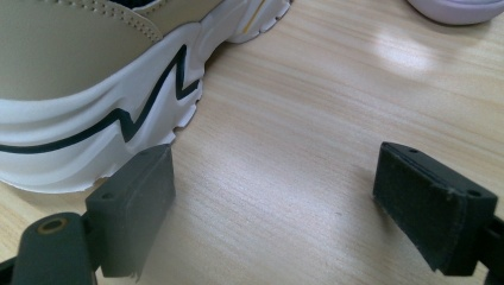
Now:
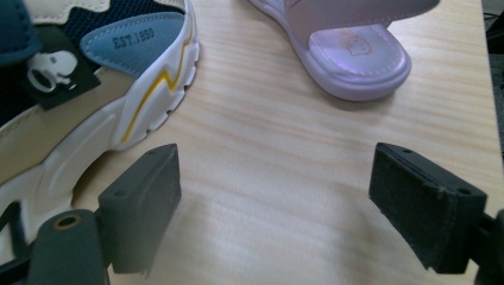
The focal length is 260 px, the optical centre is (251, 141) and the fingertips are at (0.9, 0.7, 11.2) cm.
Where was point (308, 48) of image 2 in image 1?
out of view
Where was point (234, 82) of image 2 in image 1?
[333, 2]
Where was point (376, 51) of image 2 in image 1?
out of view
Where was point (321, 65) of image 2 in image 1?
out of view
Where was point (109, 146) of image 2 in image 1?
[233, 33]
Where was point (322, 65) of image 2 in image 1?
out of view
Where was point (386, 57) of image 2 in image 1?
out of view
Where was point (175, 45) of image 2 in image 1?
out of view
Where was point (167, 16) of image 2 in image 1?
out of view
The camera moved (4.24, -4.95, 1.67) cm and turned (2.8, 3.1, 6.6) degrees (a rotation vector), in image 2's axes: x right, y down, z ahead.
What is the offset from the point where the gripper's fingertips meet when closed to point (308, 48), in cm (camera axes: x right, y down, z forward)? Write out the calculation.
Match in image 1: out of view, so can't triangulate
Estimated depth ≈ 14.6 cm
Right of the camera = (x − centre x) × depth ÷ focal length = (308 − 251) × 14.6 ÷ 260 = 3.2 cm
Down from the camera = (y − centre y) × depth ÷ focal length = (48 − 141) × 14.6 ÷ 260 = -5.2 cm
Offset = (right, down, depth) − fingertips = (3.2, -5.2, 14.6) − (0.9, 0.7, 11.2) = (2.3, -5.9, 3.4) cm
Is that point where the fingertips would close? no
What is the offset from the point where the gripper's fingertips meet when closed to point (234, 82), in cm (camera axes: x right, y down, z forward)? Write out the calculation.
Match in image 1: (333, 2)
Lens distortion: small
Corrected for the turn = (333, 2) rotated by (-2.8, -3.1, -6.6) degrees = (301, 12)
Shift in y = 12 − 82 = -70 px
Pixels from centre = 12 − 141 = -129 px
Depth = (focal length × move down − pixels from centre × move ahead) ÷ shift = (260 × (-4.95) − (-129) × 1.67) ÷ (-70) = (-1287 − (-215.43)) ÷ (-70) = -1071.57 ÷ (-70) = 15.3 cm
Right of the camera = (x − centre x) × depth ÷ focal length = (234 − 251) × 15.3 ÷ 260 = -1.0 cm
Down from the camera = (y − centre y) × depth ÷ focal length = (82 − 141) × 15.3 ÷ 260 = -3.5 cm
Offset = (right, down, depth) − fingertips = (-1.0, -3.5, 15.3) − (0.9, 0.7, 11.2) = (-1.9, -4.2, 4.1) cm
Is that point where the fingertips would close? no
